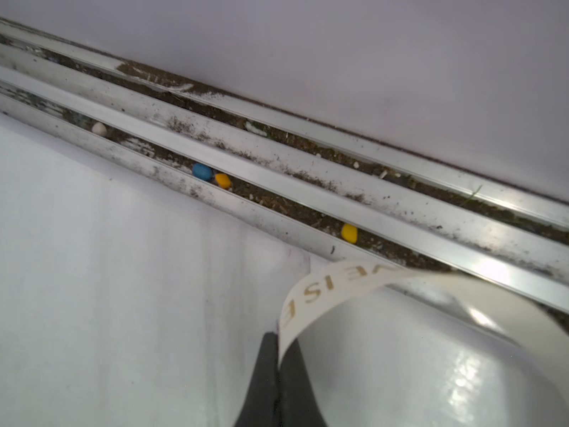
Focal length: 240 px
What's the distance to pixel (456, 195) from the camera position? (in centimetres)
13.6cm
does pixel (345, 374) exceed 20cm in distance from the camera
No
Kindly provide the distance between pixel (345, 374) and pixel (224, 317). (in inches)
2.1in
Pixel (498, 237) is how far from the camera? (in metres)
0.129m
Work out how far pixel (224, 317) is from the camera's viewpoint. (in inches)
4.1in
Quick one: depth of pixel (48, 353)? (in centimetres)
11.8cm
